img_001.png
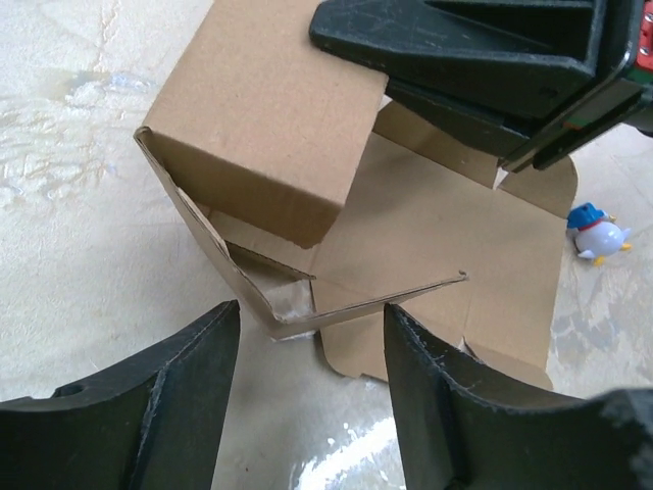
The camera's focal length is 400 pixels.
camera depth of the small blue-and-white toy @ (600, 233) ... 286 mm
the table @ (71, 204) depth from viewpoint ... 184 mm
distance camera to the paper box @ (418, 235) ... 251 mm
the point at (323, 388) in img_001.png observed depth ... 193 mm
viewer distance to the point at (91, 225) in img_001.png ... 183 mm
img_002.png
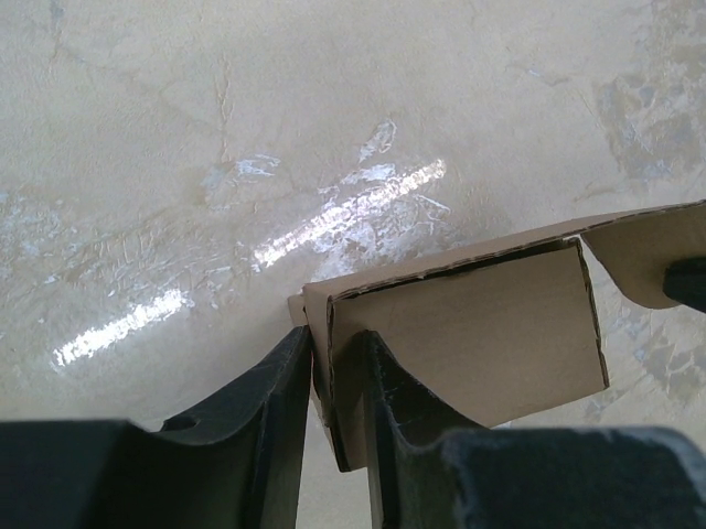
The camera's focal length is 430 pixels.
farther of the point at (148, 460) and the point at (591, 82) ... the point at (591, 82)
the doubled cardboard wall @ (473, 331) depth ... 157 mm
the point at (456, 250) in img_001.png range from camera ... 257 mm
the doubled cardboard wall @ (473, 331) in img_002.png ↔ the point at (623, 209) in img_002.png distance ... 204 mm
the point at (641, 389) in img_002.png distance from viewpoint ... 285 mm
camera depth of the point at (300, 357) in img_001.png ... 195 mm
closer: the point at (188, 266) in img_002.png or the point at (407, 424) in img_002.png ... the point at (407, 424) in img_002.png
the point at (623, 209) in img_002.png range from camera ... 292 mm
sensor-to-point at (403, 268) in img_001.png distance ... 237 mm
